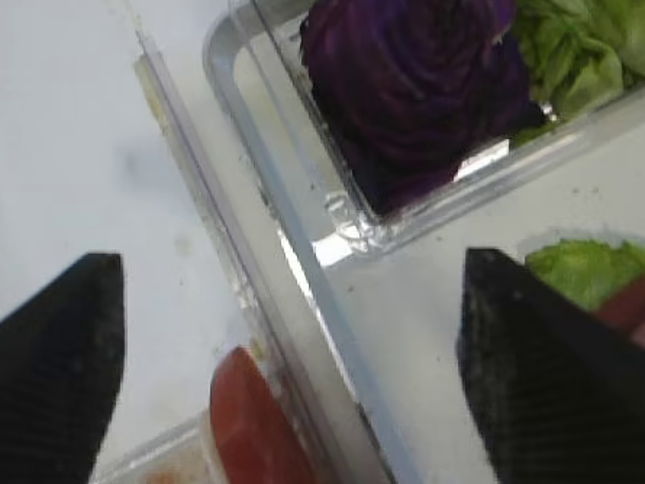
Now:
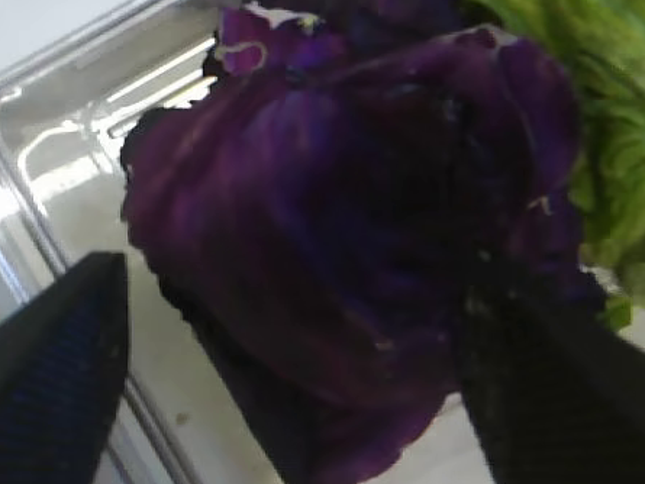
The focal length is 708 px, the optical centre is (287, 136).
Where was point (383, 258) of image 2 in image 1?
[420, 57]
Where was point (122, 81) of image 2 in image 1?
[299, 9]
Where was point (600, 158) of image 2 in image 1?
[535, 34]
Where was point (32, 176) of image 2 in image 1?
[250, 54]
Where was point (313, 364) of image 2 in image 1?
[386, 116]
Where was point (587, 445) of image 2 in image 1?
on the gripper
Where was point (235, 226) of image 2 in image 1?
[352, 40]
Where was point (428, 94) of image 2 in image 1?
out of view
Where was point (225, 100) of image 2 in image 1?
out of view
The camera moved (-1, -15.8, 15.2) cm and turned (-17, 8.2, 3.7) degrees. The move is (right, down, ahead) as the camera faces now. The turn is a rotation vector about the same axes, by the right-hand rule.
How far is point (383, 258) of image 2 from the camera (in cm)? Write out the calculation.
In image 1: (420, 57)
Lens distortion: small
With the camera's turn undone = (420, 57) rotated by (17, -8.2, -3.7) degrees = (310, -173)
Shift in y = -173 − 258 = -431 px
Pixels from centre = -173 − 136 = -309 px
Depth = (focal length × move down − pixels from centre × move ahead) / shift = (708 × (-15.8) − (-309) × 15.2) / (-431) = (-11186.4 − (-4696.8)) / (-431) = -6489.6 / (-431) = 15.1 cm
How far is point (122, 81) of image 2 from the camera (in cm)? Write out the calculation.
In image 1: (299, 9)
Lens distortion: small
With the camera's turn undone = (299, 9) rotated by (17, -8.2, -3.7) degrees = (176, -227)
Shift in y = -227 − 81 = -308 px
Pixels from centre = -227 − 136 = -363 px
Depth = (focal length × move down − pixels from centre × move ahead) / shift = (708 × (-15.8) − (-363) × 15.2) / (-308) = (-11186.4 − (-5517.6)) / (-308) = -5668.8 / (-308) = 18.4 cm
